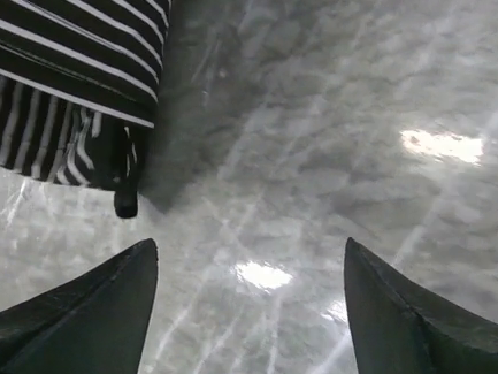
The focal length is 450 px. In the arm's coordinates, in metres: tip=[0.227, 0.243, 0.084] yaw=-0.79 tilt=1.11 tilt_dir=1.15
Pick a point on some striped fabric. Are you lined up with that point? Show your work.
Striped fabric: at (29, 28)
Spot straight below the gripper: (347, 252)
Offset right in the image ≈ -0.088 m
Offset up in the image ≈ 0.092 m
Image right, in the arm's axes = (cos(yaw), sin(yaw)) = (cos(-0.79), sin(-0.79)) = (0.704, -0.710)
Image up, in the arm's axes = (-sin(yaw), cos(yaw)) = (0.710, 0.704)
Move = offset right · image right + offset up · image up = -0.088 · (0.704, -0.710) + 0.092 · (0.710, 0.704) = (0.003, 0.127) m
Target = tip + move = (0.227, 0.243) + (0.003, 0.127) = (0.230, 0.370) m
Distance to move = √(0.003² + 0.127²) = 0.127 m
Lined up (within 0.02 m)? 0.127 ≥ 0.02, so no
